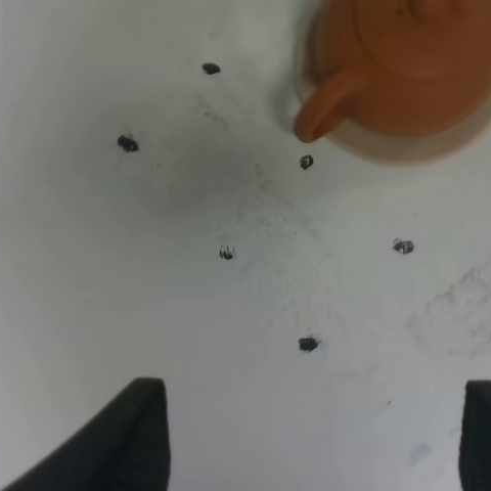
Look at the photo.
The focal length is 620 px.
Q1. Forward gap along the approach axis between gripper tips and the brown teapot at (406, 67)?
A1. About 0.170 m

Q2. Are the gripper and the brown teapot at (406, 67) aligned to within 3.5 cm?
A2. No

